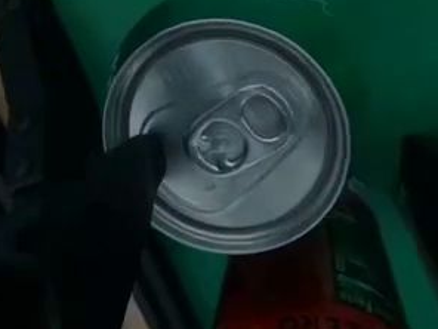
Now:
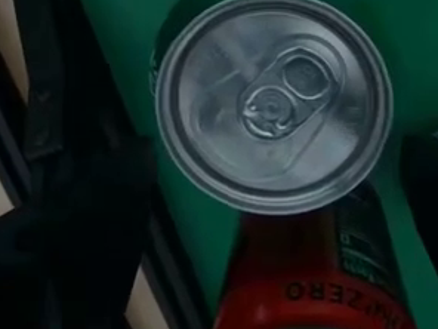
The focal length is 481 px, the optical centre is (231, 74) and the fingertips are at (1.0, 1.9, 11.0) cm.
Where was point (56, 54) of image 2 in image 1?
[36, 80]
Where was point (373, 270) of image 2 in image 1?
[371, 297]
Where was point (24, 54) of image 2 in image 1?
[3, 81]
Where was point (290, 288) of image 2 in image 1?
[284, 322]
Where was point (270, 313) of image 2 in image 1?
out of view
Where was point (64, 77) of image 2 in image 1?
[45, 104]
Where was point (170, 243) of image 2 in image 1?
[169, 285]
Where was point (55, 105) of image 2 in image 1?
[36, 134]
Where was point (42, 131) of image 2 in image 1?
[22, 162]
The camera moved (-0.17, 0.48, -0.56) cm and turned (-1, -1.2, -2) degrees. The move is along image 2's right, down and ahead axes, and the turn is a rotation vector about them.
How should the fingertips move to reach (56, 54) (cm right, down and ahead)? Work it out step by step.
In image 1: (36, 80)
Lens distortion: small, but the parallax is too slight for a reliable depth
Depth ≈ 20.7 cm
Right of the camera = (x - centre x) × depth / focal length = (56 - 231) × 20.7 / 481 = -7.5 cm
Down from the camera = (y - centre y) × depth / focal length = (54 - 74) × 20.7 / 481 = -0.9 cm
Offset = (right, down, depth) - fingertips = (-7.5, -0.9, 20.7) - (1.0, 1.9, 11.0) = (-8.5, -2.8, 9.7) cm
Would closing now pinch that exact spot? no
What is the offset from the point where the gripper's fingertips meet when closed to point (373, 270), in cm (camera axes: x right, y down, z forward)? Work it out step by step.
In image 1: (371, 297)
Lens distortion: small
Corrected for the turn = (371, 297) rotated by (1, 1.2, 2) degrees = (373, 293)
Parallax in y = 293 - 270 = 23 px
Pixels from centre = 293 - 74 = 219 px
Depth = (focal length × move down - pixels from centre × move ahead) / parallax = (481 × 0.48 - 219 × (-0.56)) / 23 = (230.88 - (-122.64)) / 23 = 353.52 / 23 = 15.4 cm
Right of the camera = (x - centre x) × depth / focal length = (373 - 231) × 15.4 / 481 = 4.5 cm
Down from the camera = (y - centre y) × depth / focal length = (270 - 74) × 15.4 / 481 = 6.3 cm
Offset = (right, down, depth) - fingertips = (4.5, 6.3, 15.4) - (1.0, 1.9, 11.0) = (3.5, 4.4, 4.4) cm
Would closing now pinch that exact spot? no
